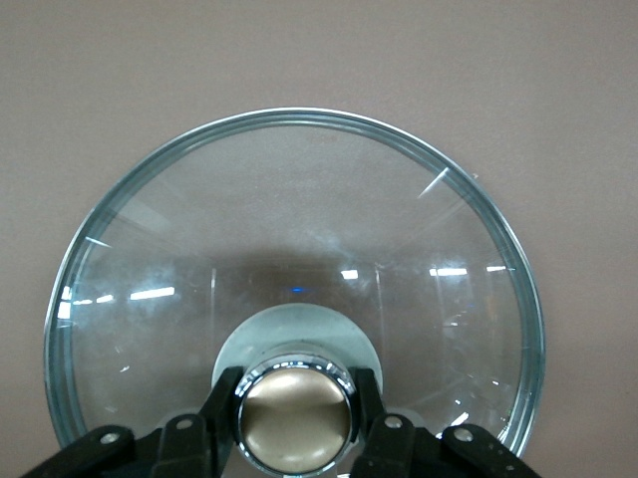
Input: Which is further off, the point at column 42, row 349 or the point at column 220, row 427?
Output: the point at column 42, row 349
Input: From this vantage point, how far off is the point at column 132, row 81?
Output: roughly 0.186 m
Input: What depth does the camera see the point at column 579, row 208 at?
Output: roughly 0.197 m
